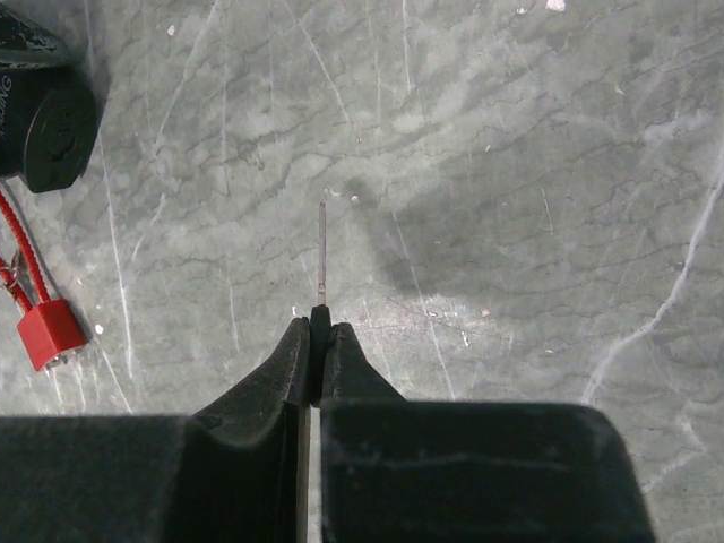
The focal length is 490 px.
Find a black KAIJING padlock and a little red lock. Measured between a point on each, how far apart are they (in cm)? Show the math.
Black KAIJING padlock: at (35, 104), depth ≈ 19.5 cm
Little red lock: at (49, 328), depth ≈ 27.1 cm
Offset in the image plane ≈ 10.7 cm
Depth offset = 27.1 - 19.5 = 7.6 cm
Distance = √(offset in the image plane² + depth offset²) = √(10.7² + 7.6²) = 13.1 cm
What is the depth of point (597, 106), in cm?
12.3
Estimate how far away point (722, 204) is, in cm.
11.7
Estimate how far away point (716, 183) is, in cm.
11.6
